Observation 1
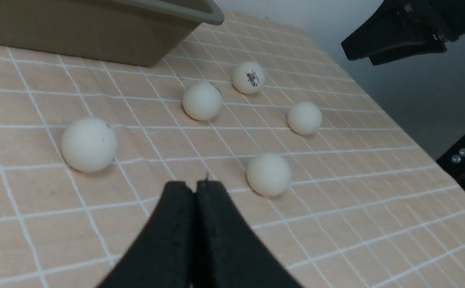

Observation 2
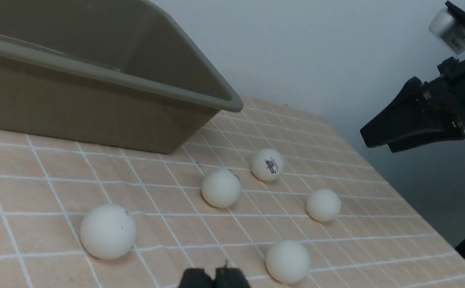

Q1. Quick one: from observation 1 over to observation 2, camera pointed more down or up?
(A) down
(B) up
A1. (B) up

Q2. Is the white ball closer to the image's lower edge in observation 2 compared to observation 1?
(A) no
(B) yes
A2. (B) yes

